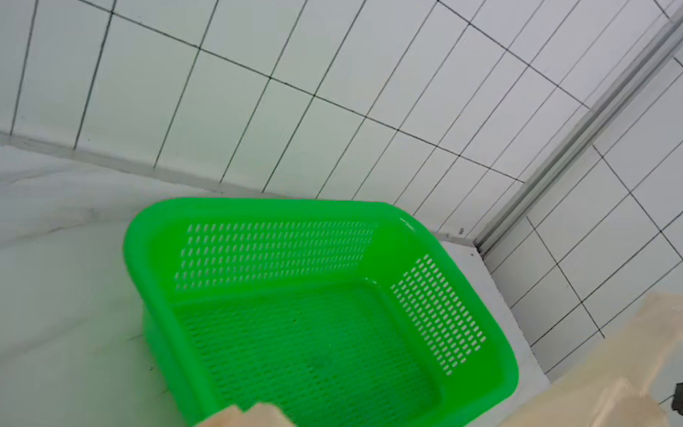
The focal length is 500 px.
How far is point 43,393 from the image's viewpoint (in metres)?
0.377

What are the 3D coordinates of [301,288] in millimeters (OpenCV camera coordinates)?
(-41, 84, 585)

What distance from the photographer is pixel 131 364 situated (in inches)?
16.66

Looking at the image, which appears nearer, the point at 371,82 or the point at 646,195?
the point at 371,82

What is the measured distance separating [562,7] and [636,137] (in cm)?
24.2

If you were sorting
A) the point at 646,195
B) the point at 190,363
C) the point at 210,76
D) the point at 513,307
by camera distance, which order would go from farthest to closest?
the point at 513,307 > the point at 646,195 > the point at 210,76 > the point at 190,363

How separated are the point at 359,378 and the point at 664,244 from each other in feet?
1.666

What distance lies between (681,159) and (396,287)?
1.536 ft

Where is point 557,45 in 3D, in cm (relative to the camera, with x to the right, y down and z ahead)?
(31.2, -22.0, 70.9)

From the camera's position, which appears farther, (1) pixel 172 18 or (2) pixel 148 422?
(1) pixel 172 18

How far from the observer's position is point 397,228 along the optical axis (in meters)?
0.619

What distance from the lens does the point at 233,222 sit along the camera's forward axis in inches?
18.69

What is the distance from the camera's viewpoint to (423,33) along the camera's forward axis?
629 mm

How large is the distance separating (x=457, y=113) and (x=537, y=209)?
27.2cm

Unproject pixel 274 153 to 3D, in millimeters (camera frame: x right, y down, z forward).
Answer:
(-77, -66, 674)

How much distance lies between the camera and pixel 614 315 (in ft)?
2.389

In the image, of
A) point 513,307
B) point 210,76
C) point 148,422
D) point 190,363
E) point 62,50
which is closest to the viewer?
point 190,363

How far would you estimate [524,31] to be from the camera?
0.672 meters

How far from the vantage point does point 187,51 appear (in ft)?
1.831

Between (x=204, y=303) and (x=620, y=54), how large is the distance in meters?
0.695

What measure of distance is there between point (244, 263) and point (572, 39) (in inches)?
21.43

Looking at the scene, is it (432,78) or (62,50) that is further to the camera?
(432,78)

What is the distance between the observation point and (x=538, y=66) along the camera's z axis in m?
0.722
